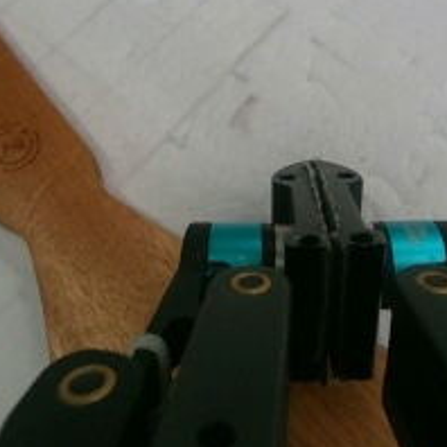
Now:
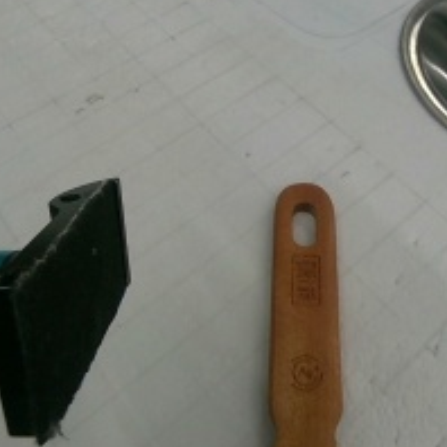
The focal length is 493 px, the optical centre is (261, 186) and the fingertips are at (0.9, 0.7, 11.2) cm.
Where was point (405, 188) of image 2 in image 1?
out of view
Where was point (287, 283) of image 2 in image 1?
out of view
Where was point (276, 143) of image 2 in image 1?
out of view
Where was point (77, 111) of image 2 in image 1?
out of view
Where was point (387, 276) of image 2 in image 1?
[114, 51]
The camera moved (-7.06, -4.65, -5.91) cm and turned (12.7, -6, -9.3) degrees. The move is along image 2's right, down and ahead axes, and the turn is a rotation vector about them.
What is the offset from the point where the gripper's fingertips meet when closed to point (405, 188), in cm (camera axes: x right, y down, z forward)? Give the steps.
In image 1: out of view, so can't triangulate
Estimated depth ≈ 21.7 cm
Right of the camera = (x − centre x) × depth ÷ focal length = (405 − 261) × 21.7 ÷ 493 = 6.3 cm
Down from the camera = (y − centre y) × depth ÷ focal length = (188 − 186) × 21.7 ÷ 493 = 0.1 cm
From the fingertips = (right, down, depth) − fingertips = (6.3, 0.1, 21.7) − (0.9, 0.7, 11.2) = (5.4, -0.6, 10.5) cm
Would closing now pinch that exact spot? no
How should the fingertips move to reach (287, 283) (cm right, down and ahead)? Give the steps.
In image 1: out of view, so can't triangulate
Estimated depth ≈ 18.3 cm
Right of the camera = (x − centre x) × depth ÷ focal length = (287 − 261) × 18.3 ÷ 493 = 1.0 cm
Down from the camera = (y − centre y) × depth ÷ focal length = (283 − 186) × 18.3 ÷ 493 = 3.6 cm
From the fingertips = (right, down, depth) − fingertips = (1.0, 3.6, 18.3) − (0.9, 0.7, 11.2) = (0.1, 2.9, 7.1) cm
Would closing now pinch that exact spot? no
